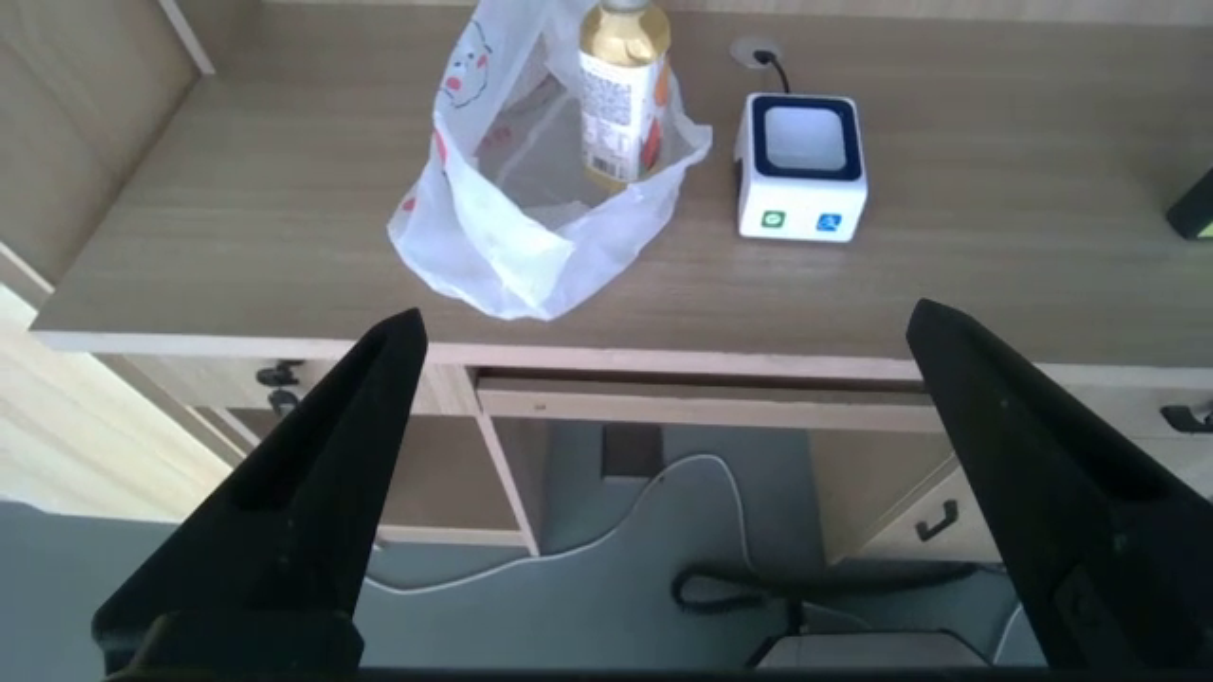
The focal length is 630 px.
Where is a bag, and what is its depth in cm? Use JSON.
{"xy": [516, 237], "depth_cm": 41.2}
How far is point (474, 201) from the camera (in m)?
0.420
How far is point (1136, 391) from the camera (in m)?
0.504
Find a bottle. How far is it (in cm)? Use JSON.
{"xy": [633, 114], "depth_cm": 48.5}
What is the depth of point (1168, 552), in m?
0.072
